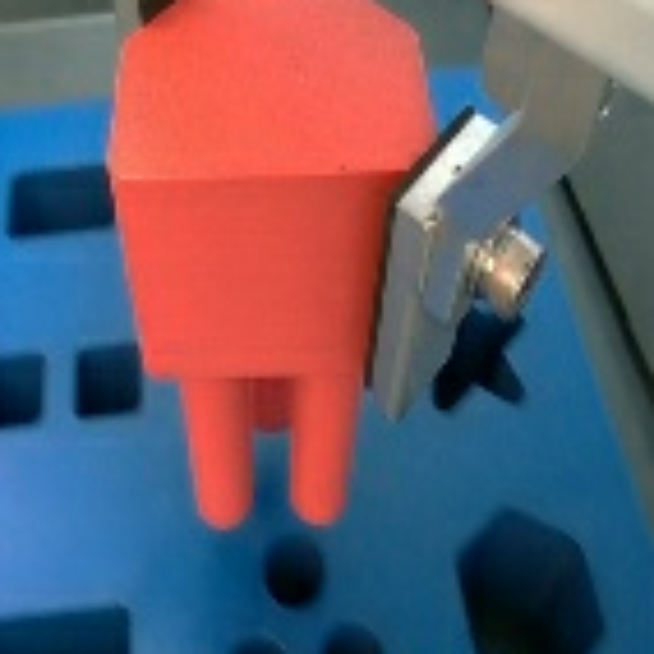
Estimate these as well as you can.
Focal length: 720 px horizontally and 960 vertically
How far off is point x=237, y=614 from whoever took this picture?
(A) 19.8 centimetres (B) 35.2 centimetres
-> A
Point x=80, y=458 — depth?
(A) 21.7 centimetres (B) 12.4 centimetres
-> A
What's the range from the camera to point x=34, y=324?
(A) 24.0 centimetres (B) 43.8 centimetres
-> A
Measure point x=34, y=324 to point x=89, y=513, straight line.
(A) 19.6 centimetres (B) 11.0 centimetres (C) 6.1 centimetres
-> C
am i right that point x=297, y=131 is further from camera than point x=453, y=619
(A) Yes (B) No
-> B
